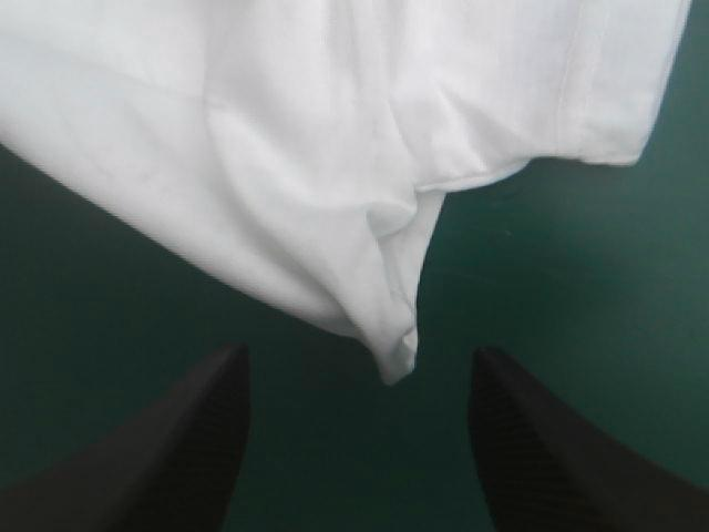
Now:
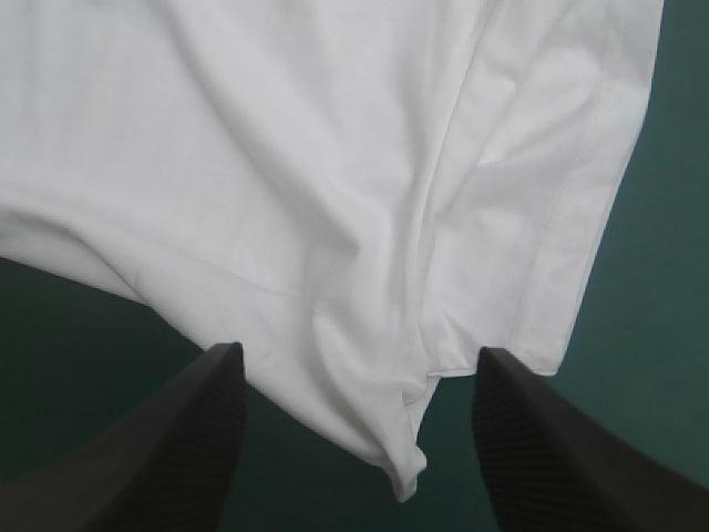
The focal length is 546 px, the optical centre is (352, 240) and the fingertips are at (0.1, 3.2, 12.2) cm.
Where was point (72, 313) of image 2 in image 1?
out of view
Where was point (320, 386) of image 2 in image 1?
[240, 221]
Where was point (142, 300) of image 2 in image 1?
out of view
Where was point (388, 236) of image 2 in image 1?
out of view
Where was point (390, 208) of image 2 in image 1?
out of view
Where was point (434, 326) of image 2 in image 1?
[422, 105]
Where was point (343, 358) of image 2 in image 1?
[270, 175]
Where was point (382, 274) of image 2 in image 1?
[317, 19]
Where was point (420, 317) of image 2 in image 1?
[393, 91]
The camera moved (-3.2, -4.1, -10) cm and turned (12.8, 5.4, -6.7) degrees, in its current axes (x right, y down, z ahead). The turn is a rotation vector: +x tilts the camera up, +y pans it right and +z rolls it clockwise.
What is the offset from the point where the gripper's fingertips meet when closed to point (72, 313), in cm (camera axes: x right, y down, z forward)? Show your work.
Same point in image 1: out of view, so can't triangulate
Depth by eye ≈ 28.1 cm
Right of the camera = (x - centre x) × depth / focal length = (72 - 352) × 28.1 / 546 = -14.4 cm
Down from the camera = (y - centre y) × depth / focal length = (313 - 240) × 28.1 / 546 = 3.8 cm
From the fingertips = (right, down, depth) - fingertips = (-14.4, 3.8, 28.1) - (0.1, 3.2, 12.2) = (-14.5, 0.6, 15.9) cm
Would closing now pinch that exact spot? no
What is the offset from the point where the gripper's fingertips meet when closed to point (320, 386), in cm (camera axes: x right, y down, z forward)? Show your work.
Same point in image 1: (240, 221)
Lens distortion: small
Without the rotation = (240, 221) rotated by (-12.8, -5.4, 6.7) degrees = (179, 328)
Shift in x = 179 - 320 = -141 px
Pixels from centre = 179 - 352 = -173 px
Depth = (focal length × move right - pixels from centre × move ahead) / shift = (546 × (-3.2) - (-173) × (-10)) / (-141) = (-1747.2 - 1730) / (-141) = -3477.2 / (-141) = 24.7 cm
Right of the camera = (x - centre x) × depth / focal length = (320 - 352) × 24.7 / 546 = -1.4 cm
Down from the camera = (y - centre y) × depth / focal length = (386 - 240) × 24.7 / 546 = 6.6 cm
From the fingertips = (right, down, depth) - fingertips = (-1.4, 6.6, 24.7) - (0.1, 3.2, 12.2) = (-1.5, 3.4, 12.5) cm
Would closing now pinch that exact spot? no
